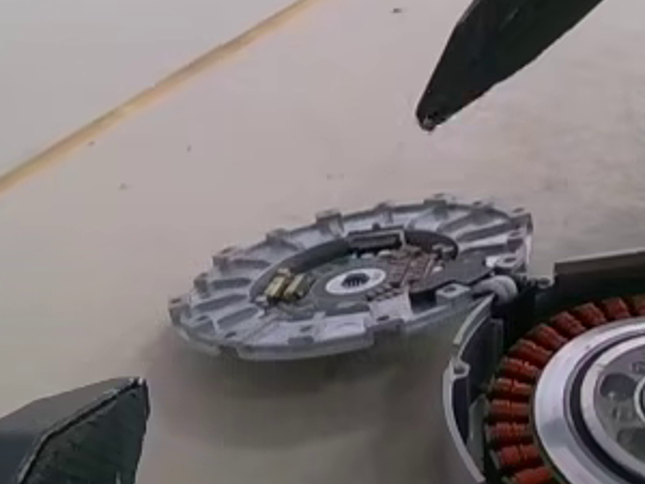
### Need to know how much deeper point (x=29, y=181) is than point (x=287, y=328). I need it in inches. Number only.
4.8

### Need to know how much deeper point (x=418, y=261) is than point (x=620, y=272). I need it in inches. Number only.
1.2

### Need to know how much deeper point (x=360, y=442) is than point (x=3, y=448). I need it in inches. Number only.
4.6

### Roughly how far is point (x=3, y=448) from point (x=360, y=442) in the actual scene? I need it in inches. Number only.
4.9

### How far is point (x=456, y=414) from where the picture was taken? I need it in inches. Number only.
6.5

